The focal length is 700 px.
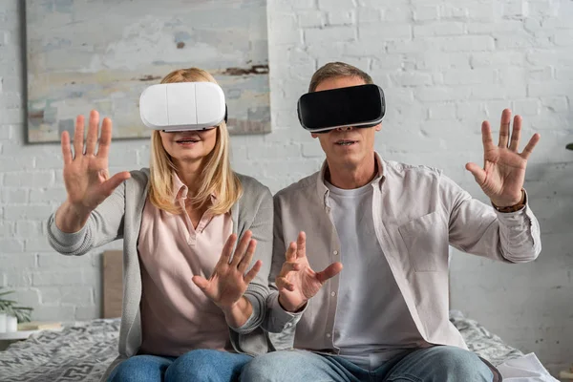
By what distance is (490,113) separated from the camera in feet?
11.2

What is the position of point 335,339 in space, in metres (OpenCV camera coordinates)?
(0.12, 0.37, 1.75)

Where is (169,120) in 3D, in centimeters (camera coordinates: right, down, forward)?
(-28, -17, 170)

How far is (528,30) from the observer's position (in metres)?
3.42

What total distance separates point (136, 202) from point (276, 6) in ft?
6.54

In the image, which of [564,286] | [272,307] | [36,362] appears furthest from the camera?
[564,286]

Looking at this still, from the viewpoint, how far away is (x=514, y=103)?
11.2ft

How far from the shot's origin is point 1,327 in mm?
3254

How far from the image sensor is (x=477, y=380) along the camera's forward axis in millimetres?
1434

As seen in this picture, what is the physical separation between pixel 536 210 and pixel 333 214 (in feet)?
6.19

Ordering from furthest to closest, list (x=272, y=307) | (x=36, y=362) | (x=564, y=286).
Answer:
(x=564, y=286)
(x=36, y=362)
(x=272, y=307)

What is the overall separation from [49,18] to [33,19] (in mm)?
80

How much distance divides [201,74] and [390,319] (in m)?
0.78

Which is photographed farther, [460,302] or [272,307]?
[460,302]

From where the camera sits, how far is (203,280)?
1544mm

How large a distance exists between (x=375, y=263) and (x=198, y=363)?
54 cm

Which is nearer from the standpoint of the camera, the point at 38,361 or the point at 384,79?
the point at 38,361

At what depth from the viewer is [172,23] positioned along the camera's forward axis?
349 cm

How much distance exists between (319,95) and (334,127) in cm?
9

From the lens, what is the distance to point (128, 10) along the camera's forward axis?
3.52 meters

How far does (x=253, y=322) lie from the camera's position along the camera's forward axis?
1.66 m

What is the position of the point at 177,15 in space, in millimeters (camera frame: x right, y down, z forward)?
(-544, -872, 3490)

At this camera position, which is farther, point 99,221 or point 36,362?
point 36,362
